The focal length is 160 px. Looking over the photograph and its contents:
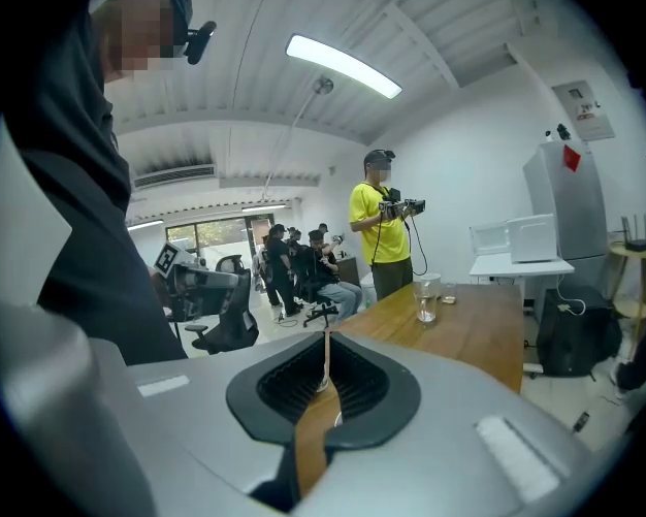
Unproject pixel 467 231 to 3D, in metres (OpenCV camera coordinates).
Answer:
(1.696, -0.308, 1.413)

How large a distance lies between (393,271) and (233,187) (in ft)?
10.716

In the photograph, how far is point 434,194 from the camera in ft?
5.461

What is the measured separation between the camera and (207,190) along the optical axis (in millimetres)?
2347

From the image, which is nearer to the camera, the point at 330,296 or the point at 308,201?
the point at 330,296

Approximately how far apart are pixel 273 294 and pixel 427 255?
9.525 ft

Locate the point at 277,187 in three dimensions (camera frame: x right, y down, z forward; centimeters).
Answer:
(-104.8, -161.1, 329.4)

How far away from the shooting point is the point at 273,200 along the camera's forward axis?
4.717m

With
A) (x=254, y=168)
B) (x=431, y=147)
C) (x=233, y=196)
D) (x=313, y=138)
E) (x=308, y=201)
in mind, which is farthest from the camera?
(x=308, y=201)

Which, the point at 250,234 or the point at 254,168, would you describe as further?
the point at 250,234

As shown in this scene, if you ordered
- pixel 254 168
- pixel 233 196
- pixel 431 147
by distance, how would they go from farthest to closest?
pixel 233 196 > pixel 254 168 > pixel 431 147

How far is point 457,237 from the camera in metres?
1.539

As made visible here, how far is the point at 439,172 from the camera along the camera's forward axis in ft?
5.038

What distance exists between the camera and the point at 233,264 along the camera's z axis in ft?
3.980

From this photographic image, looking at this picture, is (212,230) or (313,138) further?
(212,230)

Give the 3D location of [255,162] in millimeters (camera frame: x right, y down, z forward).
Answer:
(-1266, -1776, 2510)

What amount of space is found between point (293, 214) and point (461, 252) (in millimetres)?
4685

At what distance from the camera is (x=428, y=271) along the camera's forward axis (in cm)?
197.4

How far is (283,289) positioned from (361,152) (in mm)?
2852

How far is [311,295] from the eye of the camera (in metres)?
1.979

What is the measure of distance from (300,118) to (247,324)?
260.1 cm

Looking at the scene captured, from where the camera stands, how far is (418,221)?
1.968 m

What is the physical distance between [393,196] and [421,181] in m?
1.164
